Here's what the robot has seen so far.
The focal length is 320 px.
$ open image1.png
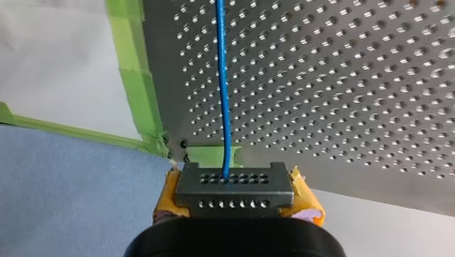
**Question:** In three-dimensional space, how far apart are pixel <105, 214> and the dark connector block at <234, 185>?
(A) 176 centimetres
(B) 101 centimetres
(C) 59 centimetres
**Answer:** C

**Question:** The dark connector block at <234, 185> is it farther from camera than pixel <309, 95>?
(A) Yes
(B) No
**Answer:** B

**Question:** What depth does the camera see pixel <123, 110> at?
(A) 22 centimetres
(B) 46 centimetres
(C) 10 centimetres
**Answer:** B

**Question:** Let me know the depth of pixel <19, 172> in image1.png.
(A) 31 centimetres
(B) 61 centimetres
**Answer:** B

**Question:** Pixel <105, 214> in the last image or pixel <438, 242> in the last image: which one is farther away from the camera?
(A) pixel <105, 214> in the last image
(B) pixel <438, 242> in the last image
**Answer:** A

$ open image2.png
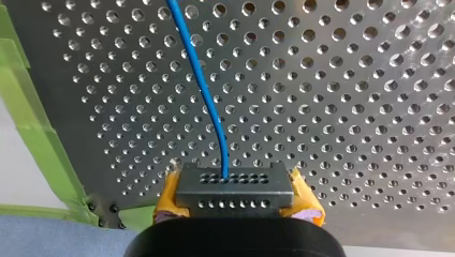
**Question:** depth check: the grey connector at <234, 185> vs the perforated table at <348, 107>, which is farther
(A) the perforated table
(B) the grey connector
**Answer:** A

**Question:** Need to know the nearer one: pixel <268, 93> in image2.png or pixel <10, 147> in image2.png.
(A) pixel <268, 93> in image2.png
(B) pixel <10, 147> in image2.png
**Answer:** A

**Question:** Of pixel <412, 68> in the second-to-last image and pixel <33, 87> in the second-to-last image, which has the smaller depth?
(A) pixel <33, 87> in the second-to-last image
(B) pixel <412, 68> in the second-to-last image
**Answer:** B

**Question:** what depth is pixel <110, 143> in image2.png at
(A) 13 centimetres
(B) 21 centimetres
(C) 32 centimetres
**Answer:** C

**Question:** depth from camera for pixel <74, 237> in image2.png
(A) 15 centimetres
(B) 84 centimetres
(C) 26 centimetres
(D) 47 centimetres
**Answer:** D

